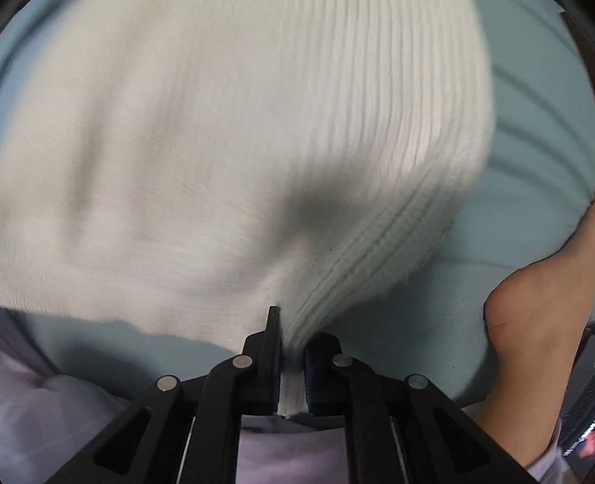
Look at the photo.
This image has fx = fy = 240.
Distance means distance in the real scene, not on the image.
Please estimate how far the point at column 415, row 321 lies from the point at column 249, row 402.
around 12.0 centimetres
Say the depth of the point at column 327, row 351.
around 8.9 centimetres
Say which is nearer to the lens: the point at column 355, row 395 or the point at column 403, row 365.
the point at column 355, row 395
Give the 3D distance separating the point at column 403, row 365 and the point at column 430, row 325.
around 3.3 centimetres
